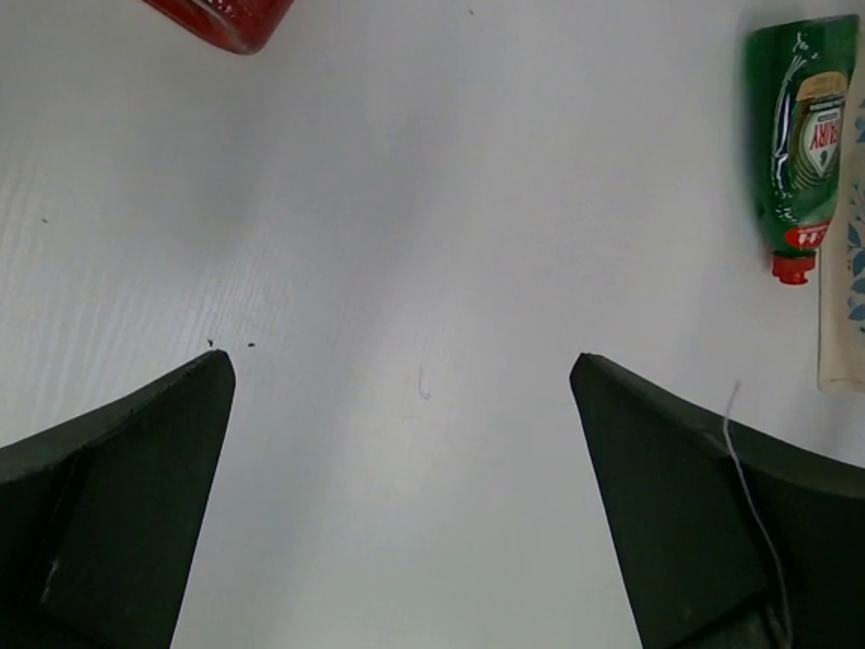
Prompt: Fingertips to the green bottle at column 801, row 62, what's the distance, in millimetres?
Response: 425 mm.

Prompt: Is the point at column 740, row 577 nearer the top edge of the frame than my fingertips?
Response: No.

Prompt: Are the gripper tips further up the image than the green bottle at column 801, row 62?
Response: No.

